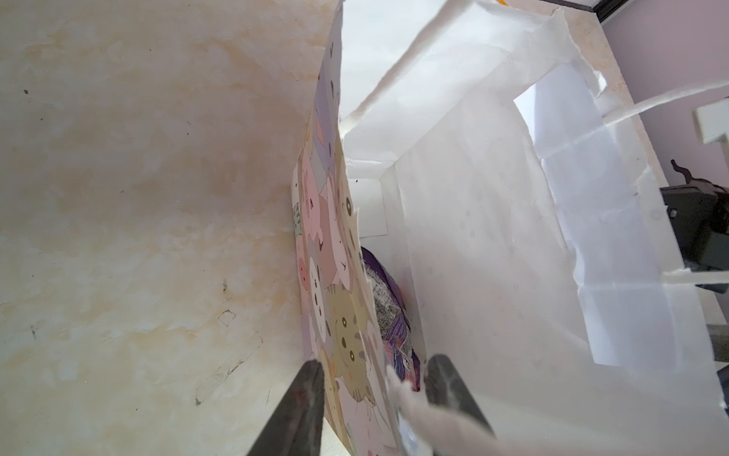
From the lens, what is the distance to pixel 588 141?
6.30 inches

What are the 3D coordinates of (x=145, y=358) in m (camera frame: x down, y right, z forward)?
(0.104, -0.189, 0.293)

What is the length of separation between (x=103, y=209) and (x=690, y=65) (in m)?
0.995

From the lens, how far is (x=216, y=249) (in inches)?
12.89

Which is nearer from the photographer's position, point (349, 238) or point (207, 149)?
point (349, 238)

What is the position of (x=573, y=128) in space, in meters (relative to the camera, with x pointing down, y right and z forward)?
(-0.050, 0.112, 0.164)

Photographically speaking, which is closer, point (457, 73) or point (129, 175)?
point (457, 73)

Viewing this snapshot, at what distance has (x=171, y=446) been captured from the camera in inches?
11.33

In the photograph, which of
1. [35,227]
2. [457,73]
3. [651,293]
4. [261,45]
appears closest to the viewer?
[651,293]

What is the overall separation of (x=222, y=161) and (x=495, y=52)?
0.288 m

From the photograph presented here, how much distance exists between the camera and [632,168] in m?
0.150

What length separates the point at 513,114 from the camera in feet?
0.621

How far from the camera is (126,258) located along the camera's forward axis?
302 mm

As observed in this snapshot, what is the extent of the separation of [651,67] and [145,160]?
0.955 metres

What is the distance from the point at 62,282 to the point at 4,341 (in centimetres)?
4.9

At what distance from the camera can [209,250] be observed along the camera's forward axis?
0.326 meters

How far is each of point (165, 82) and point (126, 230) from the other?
0.511ft

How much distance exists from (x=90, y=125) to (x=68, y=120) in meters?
0.017

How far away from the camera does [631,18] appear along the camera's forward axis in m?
0.673

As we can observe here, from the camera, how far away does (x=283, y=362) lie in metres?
0.327

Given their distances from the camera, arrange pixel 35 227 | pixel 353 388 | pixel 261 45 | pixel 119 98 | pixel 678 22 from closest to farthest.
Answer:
pixel 353 388, pixel 35 227, pixel 119 98, pixel 261 45, pixel 678 22

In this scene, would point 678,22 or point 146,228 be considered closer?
point 146,228

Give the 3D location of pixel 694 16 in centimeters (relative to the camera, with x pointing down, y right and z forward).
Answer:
(-39.3, 66.1, 58.0)
